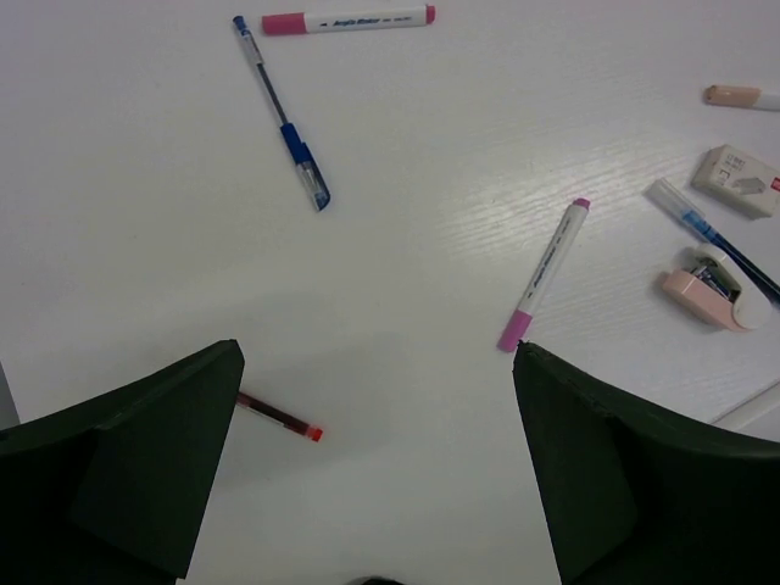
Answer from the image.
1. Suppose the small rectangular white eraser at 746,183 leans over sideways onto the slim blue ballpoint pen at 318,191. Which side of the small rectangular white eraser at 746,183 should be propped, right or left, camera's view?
Left
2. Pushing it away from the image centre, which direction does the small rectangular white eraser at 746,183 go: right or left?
Right
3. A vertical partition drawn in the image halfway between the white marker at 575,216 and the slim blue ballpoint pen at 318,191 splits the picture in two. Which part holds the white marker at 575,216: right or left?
Right
